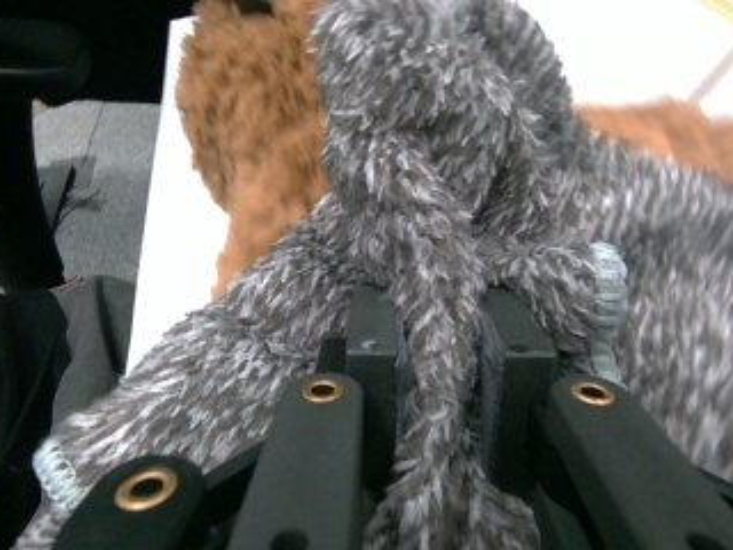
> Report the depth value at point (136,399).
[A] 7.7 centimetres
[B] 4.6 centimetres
[A]
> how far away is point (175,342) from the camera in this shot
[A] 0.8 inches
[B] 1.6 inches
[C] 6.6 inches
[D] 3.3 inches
[D]
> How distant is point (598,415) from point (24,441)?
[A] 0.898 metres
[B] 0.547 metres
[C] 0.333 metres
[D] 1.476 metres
[C]
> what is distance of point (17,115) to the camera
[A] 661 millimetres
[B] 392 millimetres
[B]
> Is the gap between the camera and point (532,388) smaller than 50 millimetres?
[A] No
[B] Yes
[A]
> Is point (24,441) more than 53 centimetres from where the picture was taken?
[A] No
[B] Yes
[A]
